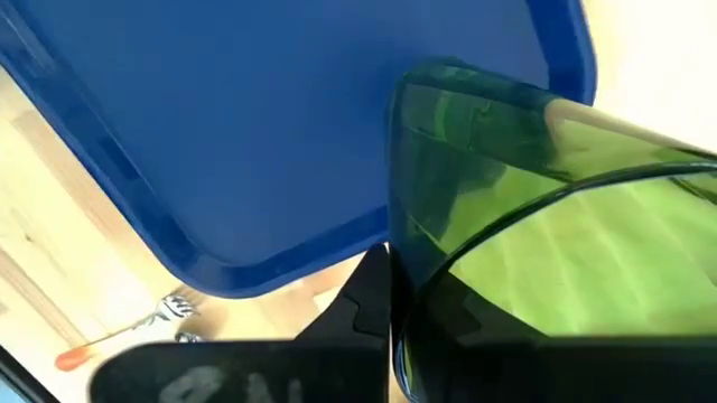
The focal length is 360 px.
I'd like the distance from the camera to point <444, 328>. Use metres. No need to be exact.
The camera is 0.06 metres from point <444, 328>.
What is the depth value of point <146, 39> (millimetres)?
251 millimetres from the camera.
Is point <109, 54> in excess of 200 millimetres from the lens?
Yes.
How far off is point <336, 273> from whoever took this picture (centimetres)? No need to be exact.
Roughly 32 centimetres from the viewpoint.
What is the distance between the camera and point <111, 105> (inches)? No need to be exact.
The depth is 11 inches.
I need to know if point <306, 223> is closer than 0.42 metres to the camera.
Yes.
